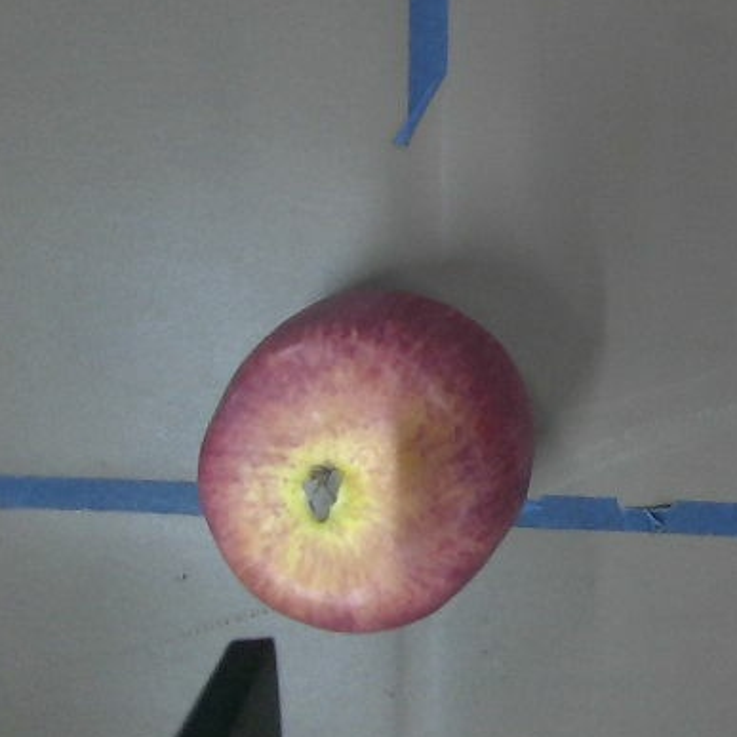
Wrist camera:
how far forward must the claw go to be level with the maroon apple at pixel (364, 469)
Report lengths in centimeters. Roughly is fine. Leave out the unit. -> 2
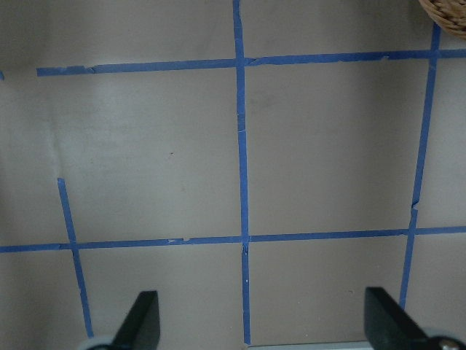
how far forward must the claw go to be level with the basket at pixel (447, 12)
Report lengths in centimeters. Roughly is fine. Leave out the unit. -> 19
